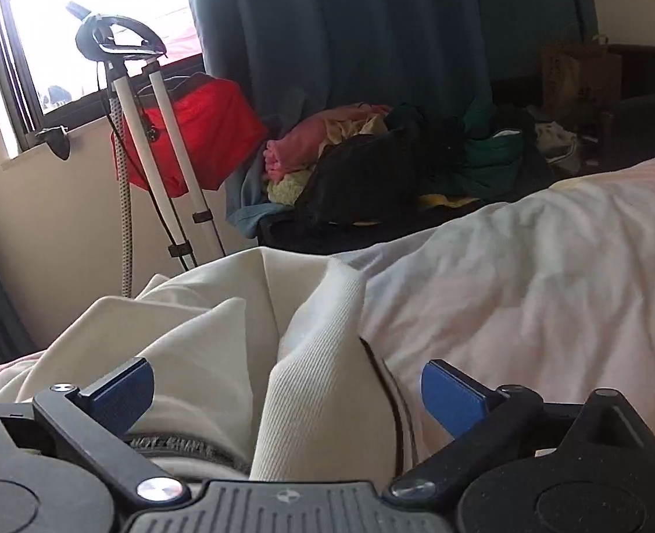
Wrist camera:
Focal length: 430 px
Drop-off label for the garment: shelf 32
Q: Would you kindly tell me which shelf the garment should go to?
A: The garment should go to shelf 32.
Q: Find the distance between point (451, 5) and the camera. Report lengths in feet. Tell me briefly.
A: Maybe 4.1 feet.
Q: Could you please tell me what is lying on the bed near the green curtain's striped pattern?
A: The curtain is plain, not striped.
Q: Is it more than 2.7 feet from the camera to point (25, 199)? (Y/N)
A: Y
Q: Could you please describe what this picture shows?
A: A gripper is held over a bed with a cream-coloured zippered garment on it, while a pile of clothes, a dark curtain, a window and a stand with a red item beside it are in the background.
